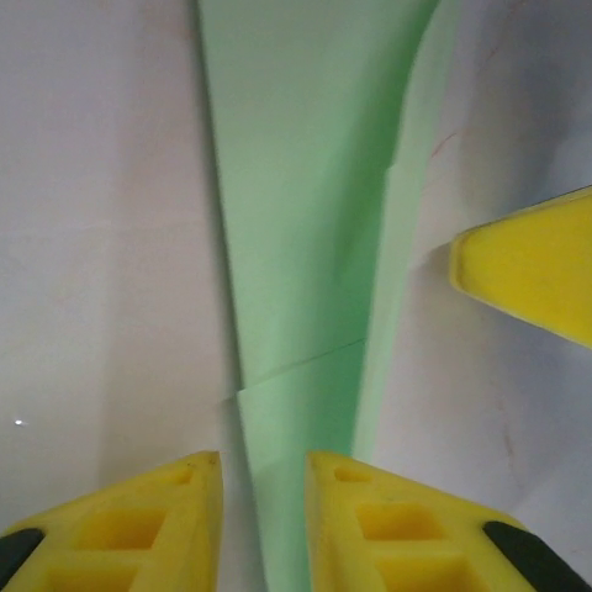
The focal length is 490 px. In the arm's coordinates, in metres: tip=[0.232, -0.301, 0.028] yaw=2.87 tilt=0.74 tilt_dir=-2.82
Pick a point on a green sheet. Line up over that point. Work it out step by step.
Green sheet: at (312, 101)
Spot straight below the gripper: (231, 458)
Error right in the image ≈ 0.020 m
Error up in the image ≈ 0.076 m
Image right, in the arm's axes = (cos(yaw), sin(yaw)) = (cos(2.87), sin(2.87)) = (-0.963, 0.268)
Image up, in the arm's axes = (-sin(yaw), cos(yaw)) = (-0.268, -0.963)
Move = error right × image right + error up × image up = 0.020 × (-0.963, 0.268) + 0.076 × (-0.268, -0.963) = (-0.040, -0.068) m
Goal = tip + move = (0.232, -0.301) + (-0.040, -0.068) = (0.192, -0.369) m
Distance to move = √((-0.040)² + (-0.068)²) = 0.079 m
Lined up before the move (within 0.02 m)? 0.079 ≥ 0.02, so no
